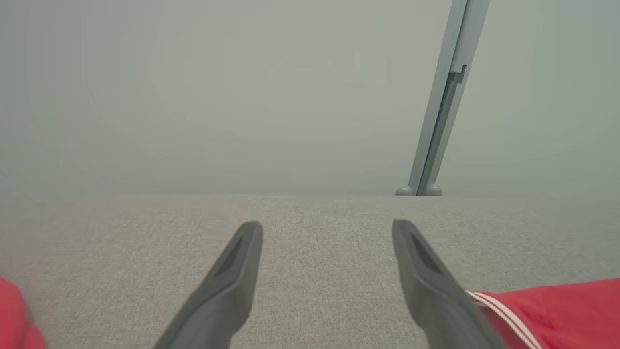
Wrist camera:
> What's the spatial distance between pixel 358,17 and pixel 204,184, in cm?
I get 41.7 centimetres.
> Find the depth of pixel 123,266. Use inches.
The depth is 10.4 inches.
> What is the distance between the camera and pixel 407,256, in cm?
I'd say 8.6 centimetres.
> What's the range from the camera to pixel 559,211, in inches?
Close to 15.9 inches.
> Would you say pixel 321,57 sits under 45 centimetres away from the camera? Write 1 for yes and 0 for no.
0
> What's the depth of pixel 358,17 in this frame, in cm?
Around 57.0 centimetres.
